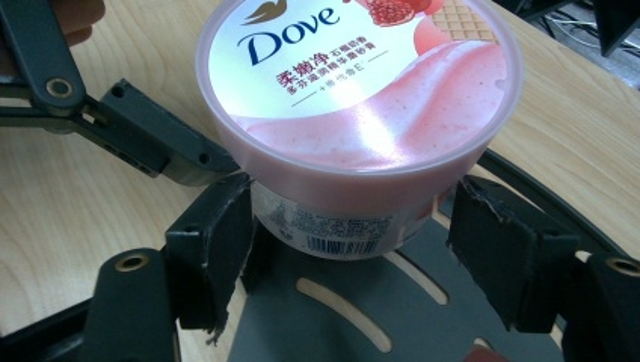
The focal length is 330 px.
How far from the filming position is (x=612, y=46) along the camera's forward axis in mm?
1127

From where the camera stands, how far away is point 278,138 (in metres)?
0.071

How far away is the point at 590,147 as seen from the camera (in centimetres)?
24.8

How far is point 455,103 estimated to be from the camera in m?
0.074

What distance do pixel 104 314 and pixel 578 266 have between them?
0.291ft

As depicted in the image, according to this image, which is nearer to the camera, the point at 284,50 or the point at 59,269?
the point at 284,50

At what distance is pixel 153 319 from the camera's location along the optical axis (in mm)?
52

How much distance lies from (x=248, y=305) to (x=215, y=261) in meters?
0.107

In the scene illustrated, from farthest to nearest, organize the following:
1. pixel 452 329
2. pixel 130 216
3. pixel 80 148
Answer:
pixel 80 148 > pixel 130 216 > pixel 452 329

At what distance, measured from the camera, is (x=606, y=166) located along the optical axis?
23.8cm

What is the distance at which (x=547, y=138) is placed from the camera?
250 millimetres

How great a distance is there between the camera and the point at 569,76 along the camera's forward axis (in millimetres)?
296

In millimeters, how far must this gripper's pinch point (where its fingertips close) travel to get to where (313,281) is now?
77

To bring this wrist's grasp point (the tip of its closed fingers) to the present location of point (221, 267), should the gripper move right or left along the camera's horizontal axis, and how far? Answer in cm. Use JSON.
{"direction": "left", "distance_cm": 3.1}

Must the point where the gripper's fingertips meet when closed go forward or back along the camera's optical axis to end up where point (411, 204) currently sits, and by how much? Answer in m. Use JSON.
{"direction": "back", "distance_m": 0.034}

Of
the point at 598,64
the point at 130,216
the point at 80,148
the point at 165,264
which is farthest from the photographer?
the point at 598,64

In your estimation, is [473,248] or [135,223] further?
[135,223]

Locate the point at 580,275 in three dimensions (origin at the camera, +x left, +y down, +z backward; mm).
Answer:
(-53, 19, -65)

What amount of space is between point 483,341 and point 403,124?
146 mm

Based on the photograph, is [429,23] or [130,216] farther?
[130,216]

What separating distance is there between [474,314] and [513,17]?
0.328m

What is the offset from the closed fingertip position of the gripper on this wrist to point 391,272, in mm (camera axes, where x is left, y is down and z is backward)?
(-31, 42, -67)

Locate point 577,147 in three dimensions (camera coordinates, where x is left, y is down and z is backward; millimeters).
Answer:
(-197, -26, -247)

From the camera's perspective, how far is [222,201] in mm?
78

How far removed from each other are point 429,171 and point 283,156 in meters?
0.030

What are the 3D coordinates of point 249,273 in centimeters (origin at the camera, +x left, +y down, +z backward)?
(3.6, 4.9, -17.3)

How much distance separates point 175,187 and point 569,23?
1843 millimetres
